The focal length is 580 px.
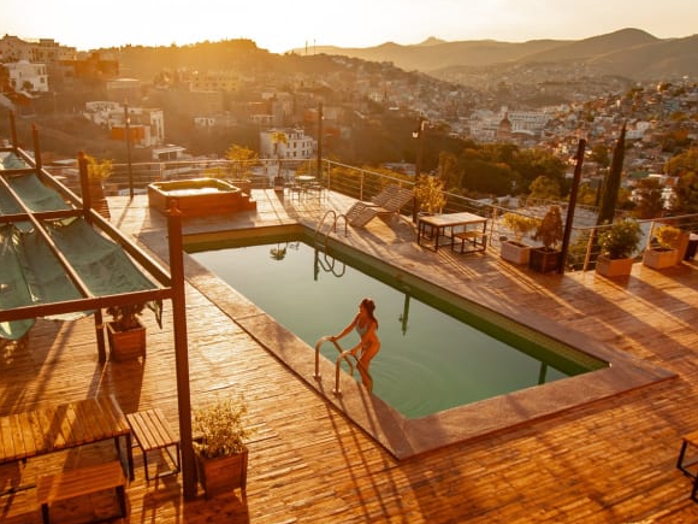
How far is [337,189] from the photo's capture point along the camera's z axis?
16.3 m

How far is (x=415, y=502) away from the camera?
4464mm

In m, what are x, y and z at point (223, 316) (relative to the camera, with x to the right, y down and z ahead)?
(-1.74, 0.75, 7.84)

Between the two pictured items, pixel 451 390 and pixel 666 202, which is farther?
pixel 666 202

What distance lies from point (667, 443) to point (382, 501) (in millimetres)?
2806

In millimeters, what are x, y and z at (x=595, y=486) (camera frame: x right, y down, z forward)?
(1975, 1811, 4788)

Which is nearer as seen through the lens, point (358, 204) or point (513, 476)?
point (513, 476)

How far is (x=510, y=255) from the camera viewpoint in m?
10.4

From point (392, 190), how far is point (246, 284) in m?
4.76

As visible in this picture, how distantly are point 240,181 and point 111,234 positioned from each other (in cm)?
993

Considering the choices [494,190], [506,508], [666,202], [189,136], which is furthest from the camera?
[189,136]

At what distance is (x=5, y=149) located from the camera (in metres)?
9.76

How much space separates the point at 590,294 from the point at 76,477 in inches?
302

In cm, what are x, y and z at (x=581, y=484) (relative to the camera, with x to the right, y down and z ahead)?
(187, 181, 479)

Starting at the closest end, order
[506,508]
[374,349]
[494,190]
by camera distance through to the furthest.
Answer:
[506,508]
[374,349]
[494,190]

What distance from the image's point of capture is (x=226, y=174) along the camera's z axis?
15.8 meters

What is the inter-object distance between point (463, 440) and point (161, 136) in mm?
79037

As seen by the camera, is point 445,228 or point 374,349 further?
point 445,228

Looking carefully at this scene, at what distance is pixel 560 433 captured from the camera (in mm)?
5524

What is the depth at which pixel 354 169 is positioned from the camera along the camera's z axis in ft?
48.9

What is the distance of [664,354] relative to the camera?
7.21m

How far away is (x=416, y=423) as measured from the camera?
218 inches

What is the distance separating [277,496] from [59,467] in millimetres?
1841
